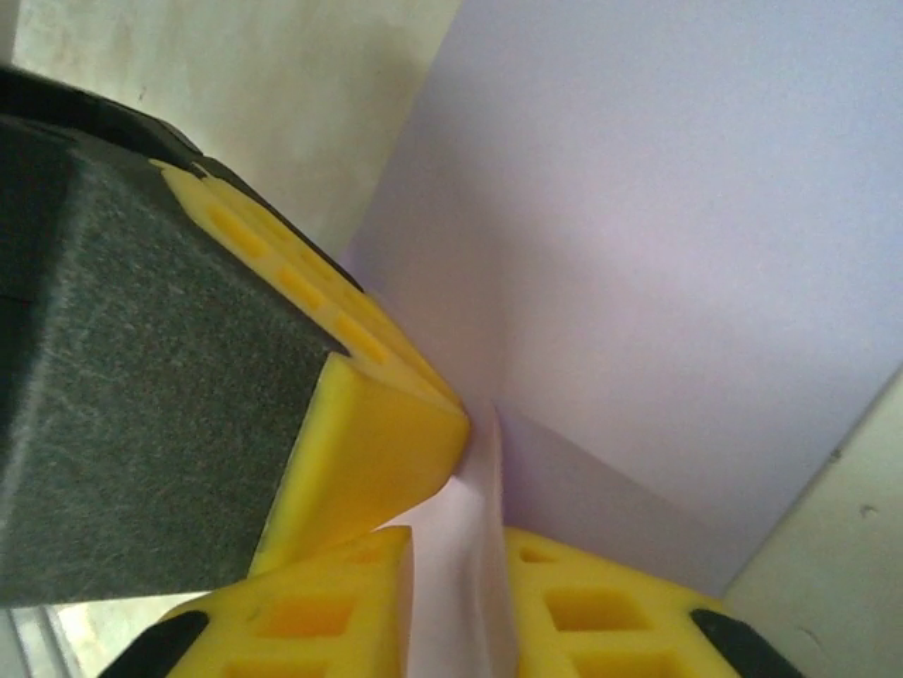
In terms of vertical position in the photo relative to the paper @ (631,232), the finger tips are further down.
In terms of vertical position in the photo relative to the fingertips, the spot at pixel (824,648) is further down.
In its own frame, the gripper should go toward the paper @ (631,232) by 2.8 centimeters right and 5.0 centimeters up.
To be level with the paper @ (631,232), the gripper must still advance 1.8 centimeters.
